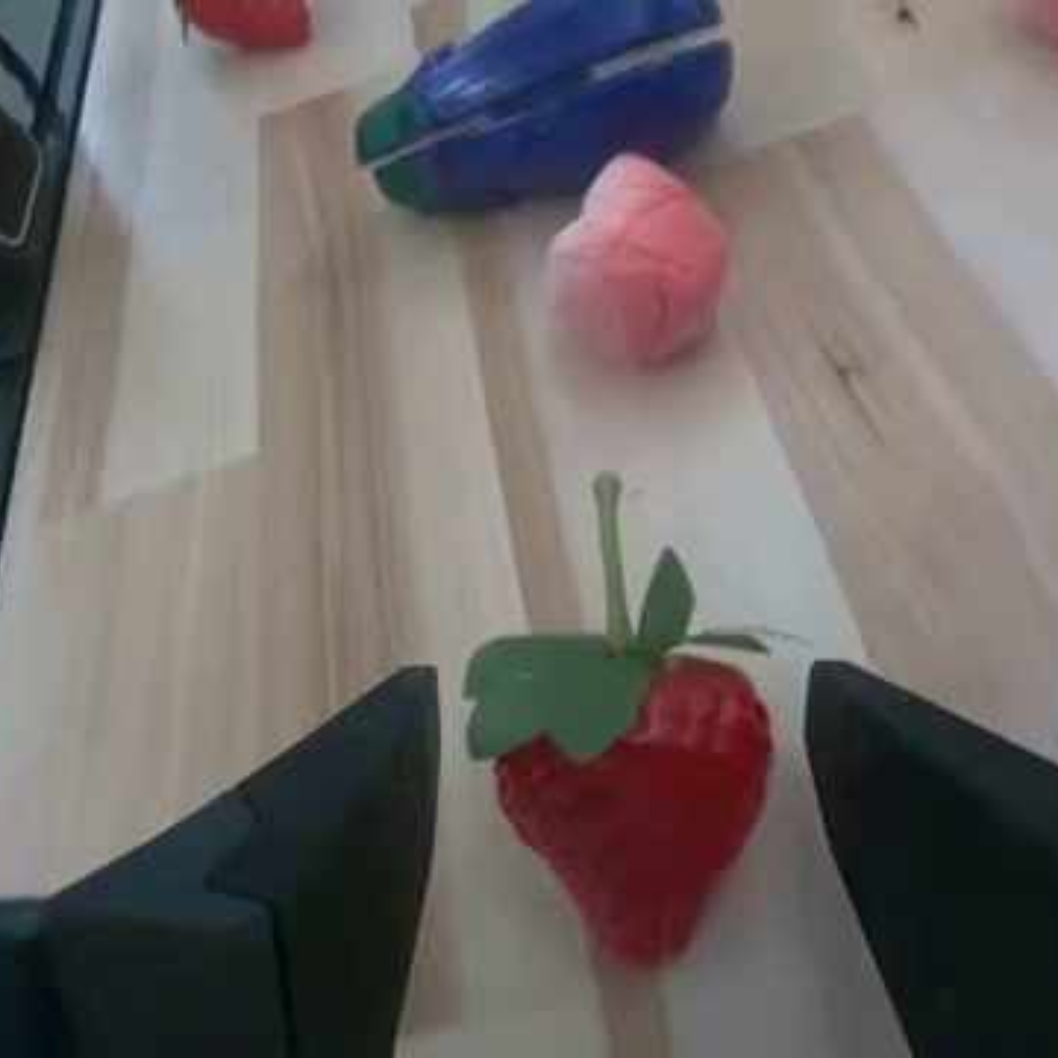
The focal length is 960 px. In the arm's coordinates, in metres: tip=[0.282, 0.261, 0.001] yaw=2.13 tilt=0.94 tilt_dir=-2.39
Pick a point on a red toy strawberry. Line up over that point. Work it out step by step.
Red toy strawberry: pixel (627, 771)
Going straight down, the gripper lands at: (628, 696)
Gap right in the picture ~ 0.001 m
Gap up in the picture ~ -0.010 m
Picture right, in the arm's axes = (cos(yaw), sin(yaw)) = (cos(2.13), sin(2.13)) = (-0.531, 0.848)
Picture up, in the arm's axes = (-sin(yaw), cos(yaw)) = (-0.848, -0.531)
Move = gap right * picture right + gap up * picture up = 0.001 * (-0.531, 0.848) + (-0.010) * (-0.848, -0.531) = (0.008, 0.006) m
Target = tip + move = (0.282, 0.261) + (0.008, 0.006) = (0.290, 0.267) m
Distance to move = sqrt(0.008**2 + 0.006**2) = 0.010 m
Already lined up (within 0.02 m)? 0.010 < 0.02, so yes
